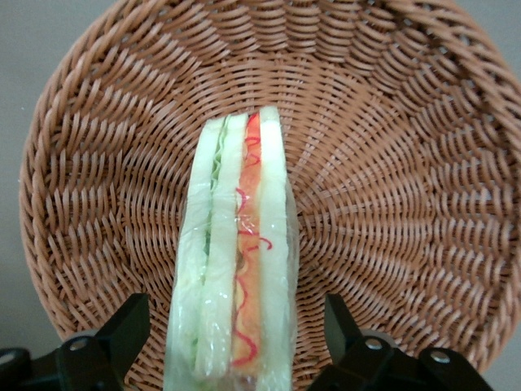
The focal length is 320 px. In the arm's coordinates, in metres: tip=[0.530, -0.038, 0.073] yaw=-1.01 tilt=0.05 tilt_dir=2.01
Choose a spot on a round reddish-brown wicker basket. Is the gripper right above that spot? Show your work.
Round reddish-brown wicker basket: pixel (395, 95)
Going straight down, the gripper lands at: (239, 300)
Offset right in the picture ≈ 0.093 m
Offset up in the picture ≈ 0.109 m
Picture right, in the arm's axes = (cos(yaw), sin(yaw)) = (cos(-1.01), sin(-1.01)) = (0.532, -0.847)
Picture up, in the arm's axes = (-sin(yaw), cos(yaw)) = (0.847, 0.532)
Move = offset right × picture right + offset up × picture up = 0.093 × (0.532, -0.847) + 0.109 × (0.847, 0.532) = (0.142, -0.021) m
Goal = tip + move = (0.530, -0.038) + (0.142, -0.021) = (0.672, -0.059) m
Length of the move = √(0.142² + (-0.021)²) = 0.144 m
Lined up (within 0.02 m)? 0.144 ≥ 0.02, so no
